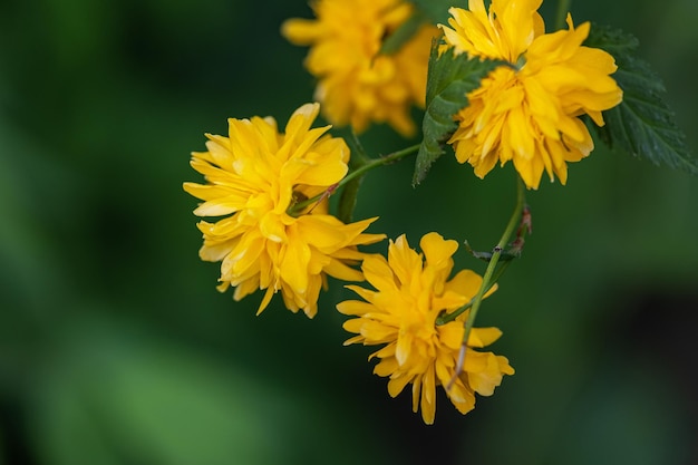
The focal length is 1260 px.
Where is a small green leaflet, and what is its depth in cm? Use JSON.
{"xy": [446, 100], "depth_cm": 25.2}
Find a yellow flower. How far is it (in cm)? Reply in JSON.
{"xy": [264, 206], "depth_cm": 26.8}
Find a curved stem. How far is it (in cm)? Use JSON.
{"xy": [494, 259], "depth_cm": 25.3}
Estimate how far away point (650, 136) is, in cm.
27.4
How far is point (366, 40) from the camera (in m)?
0.330
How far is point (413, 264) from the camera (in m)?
0.268
